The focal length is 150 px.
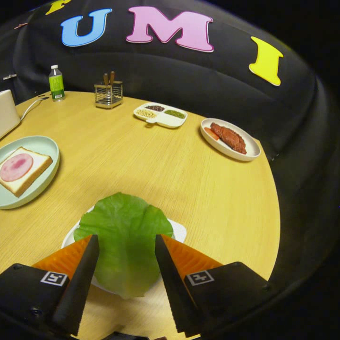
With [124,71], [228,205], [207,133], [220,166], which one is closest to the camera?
[228,205]

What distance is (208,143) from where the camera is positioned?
405mm

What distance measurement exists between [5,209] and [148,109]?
48.4 cm

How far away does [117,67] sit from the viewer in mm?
516

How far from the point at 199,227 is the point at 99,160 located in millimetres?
227

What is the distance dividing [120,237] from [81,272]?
0.08m

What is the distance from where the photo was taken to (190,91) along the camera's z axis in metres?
0.56

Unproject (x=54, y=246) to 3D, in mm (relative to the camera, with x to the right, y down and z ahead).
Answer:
(-142, 117, 136)

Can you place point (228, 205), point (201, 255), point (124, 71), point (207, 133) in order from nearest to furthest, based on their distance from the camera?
point (201, 255)
point (228, 205)
point (207, 133)
point (124, 71)

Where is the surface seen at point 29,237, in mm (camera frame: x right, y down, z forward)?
(-188, 110, 128)

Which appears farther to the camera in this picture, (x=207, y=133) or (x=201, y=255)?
(x=207, y=133)

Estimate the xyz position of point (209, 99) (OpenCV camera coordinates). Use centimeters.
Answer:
(17.9, -32.6, 56.9)

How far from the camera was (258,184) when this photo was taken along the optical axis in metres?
0.33

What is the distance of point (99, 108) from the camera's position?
0.46 meters

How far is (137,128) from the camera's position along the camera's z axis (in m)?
0.39

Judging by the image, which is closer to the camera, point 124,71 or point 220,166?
point 220,166

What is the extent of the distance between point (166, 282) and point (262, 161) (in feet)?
1.48

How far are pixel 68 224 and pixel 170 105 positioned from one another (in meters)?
0.63

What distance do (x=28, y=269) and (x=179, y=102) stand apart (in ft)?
2.30

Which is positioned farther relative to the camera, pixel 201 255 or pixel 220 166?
pixel 220 166

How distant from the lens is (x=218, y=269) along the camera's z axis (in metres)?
0.07

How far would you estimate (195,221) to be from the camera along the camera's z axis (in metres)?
0.22

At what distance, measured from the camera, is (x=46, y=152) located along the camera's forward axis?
240 mm
